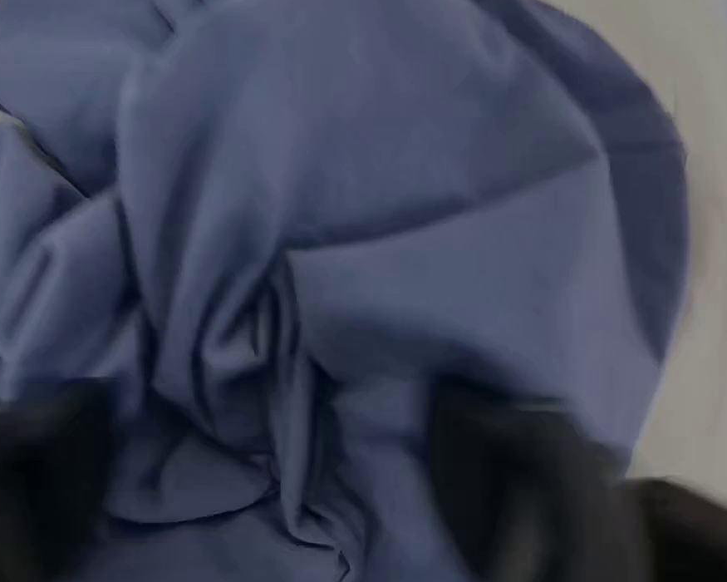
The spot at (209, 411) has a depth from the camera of 13 cm.
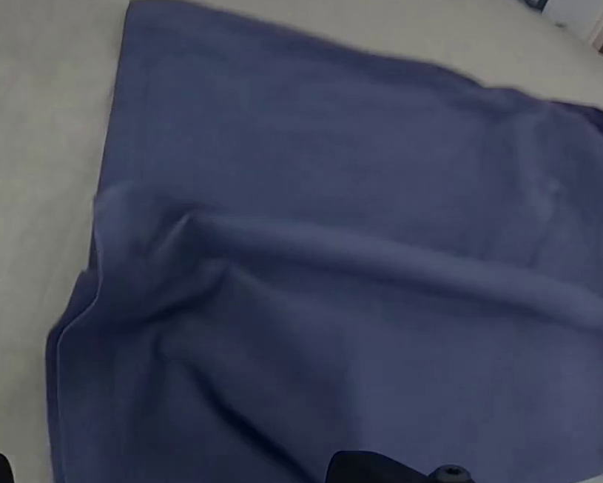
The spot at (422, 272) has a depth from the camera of 22 cm.
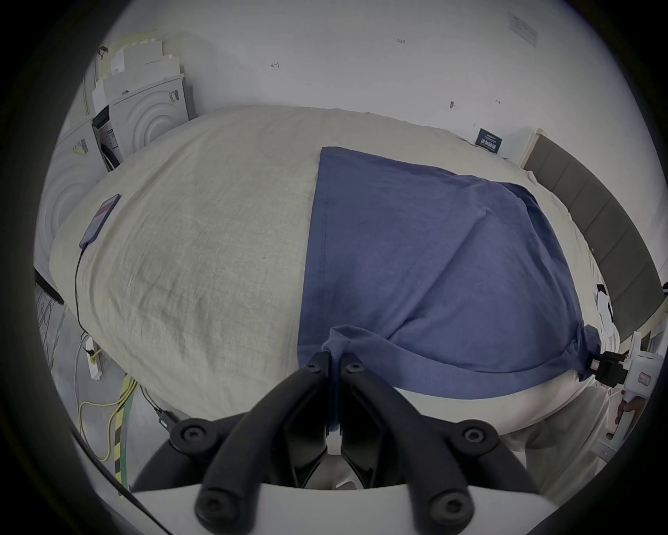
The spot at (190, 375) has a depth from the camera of 13 cm.
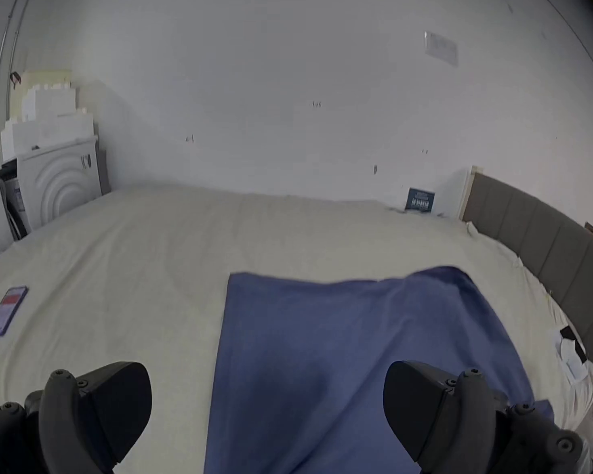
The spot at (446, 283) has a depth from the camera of 49 cm.
